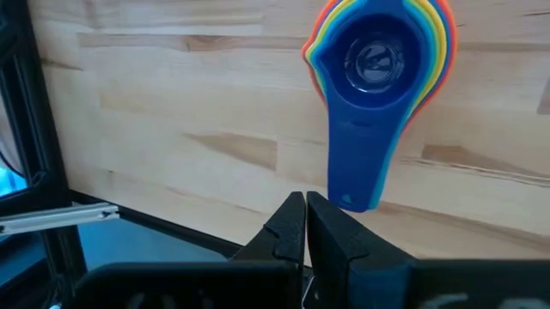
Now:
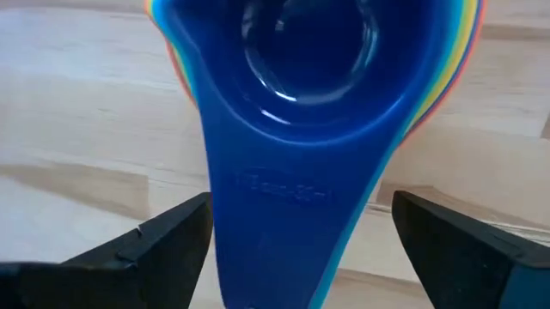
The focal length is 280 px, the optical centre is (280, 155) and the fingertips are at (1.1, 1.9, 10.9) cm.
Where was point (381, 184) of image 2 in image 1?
[423, 144]
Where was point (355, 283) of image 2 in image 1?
[407, 215]
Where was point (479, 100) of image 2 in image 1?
[490, 90]
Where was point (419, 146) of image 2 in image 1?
[449, 119]
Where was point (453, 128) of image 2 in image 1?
[473, 107]
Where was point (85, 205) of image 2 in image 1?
[239, 160]
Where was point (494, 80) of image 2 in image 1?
[501, 76]
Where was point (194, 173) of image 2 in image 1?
[306, 139]
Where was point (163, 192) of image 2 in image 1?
[285, 151]
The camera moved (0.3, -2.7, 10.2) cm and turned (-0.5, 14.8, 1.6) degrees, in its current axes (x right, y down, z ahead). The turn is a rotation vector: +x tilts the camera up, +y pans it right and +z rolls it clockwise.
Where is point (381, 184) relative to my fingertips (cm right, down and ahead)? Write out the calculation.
Same point in image 1: (423, 144)
Lens distortion: small
Corrected for the turn = (423, 144) rotated by (0.5, -14.8, -1.6) degrees = (341, 140)
Shift in y = 140 - 184 = -44 px
Pixels from centre = 140 - 155 = -15 px
Depth = (focal length · move down - pixels from centre · move ahead) / shift = (280 · (-2.7) - (-15) · 10.2) / (-44) = (-756 - (-153)) / (-44) = -603 / (-44) = 13.7 cm
Right of the camera = (x - centre x) · depth / focal length = (381 - 280) · 13.7 / 280 = 4.9 cm
Down from the camera = (y - centre y) · depth / focal length = (184 - 155) · 13.7 / 280 = 1.4 cm
From the fingertips = (right, down, depth) - fingertips = (4.9, 1.4, 13.7) - (1.1, 1.9, 10.9) = (3.8, -0.5, 2.8) cm
Would closing now pinch that exact spot? no
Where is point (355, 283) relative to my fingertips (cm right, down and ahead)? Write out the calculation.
Same point in image 1: (407, 215)
Lens distortion: small
Corrected for the turn = (407, 215) rotated by (0.5, -14.8, -1.6) degrees = (329, 206)
Shift in y = 206 - 283 = -77 px
Pixels from centre = 206 - 155 = 51 px
Depth = (focal length · move down - pixels from centre · move ahead) / shift = (280 · (-2.7) - 51 · 10.2) / (-77) = (-756 - 520.2) / (-77) = -1276.2 / (-77) = 16.6 cm
Right of the camera = (x - centre x) · depth / focal length = (355 - 280) · 16.6 / 280 = 4.4 cm
Down from the camera = (y - centre y) · depth / focal length = (283 - 155) · 16.6 / 280 = 7.6 cm
From the fingertips = (right, down, depth) - fingertips = (4.4, 7.6, 16.6) - (1.1, 1.9, 10.9) = (3.3, 5.7, 5.7) cm
Would closing now pinch that exact spot? no
